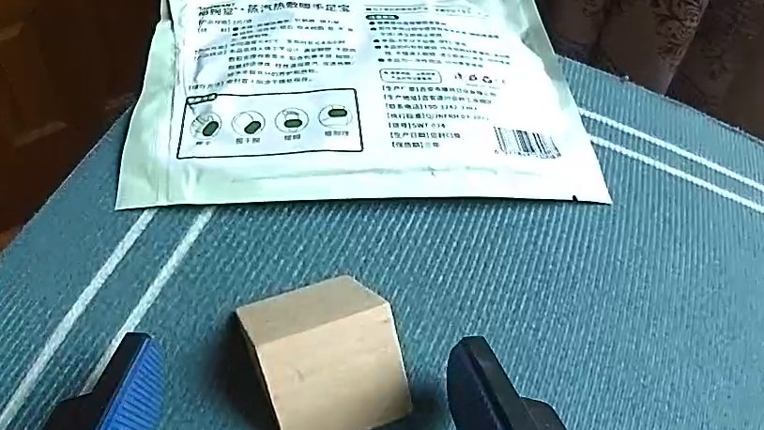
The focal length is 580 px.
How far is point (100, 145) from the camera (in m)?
0.168
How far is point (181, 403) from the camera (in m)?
0.121
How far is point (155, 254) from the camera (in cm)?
14.5
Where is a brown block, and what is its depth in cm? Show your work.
Location: (324, 343)
Edge pixels: (264, 382), (396, 338)
Span in the image = sqrt((396 - 264)^2 + (382 - 338)^2) = 139 px
True span ≈ 2.9 cm
Depth = focal length * true span / span in the image = 580 * 2.9 / 139 = 12.1 cm
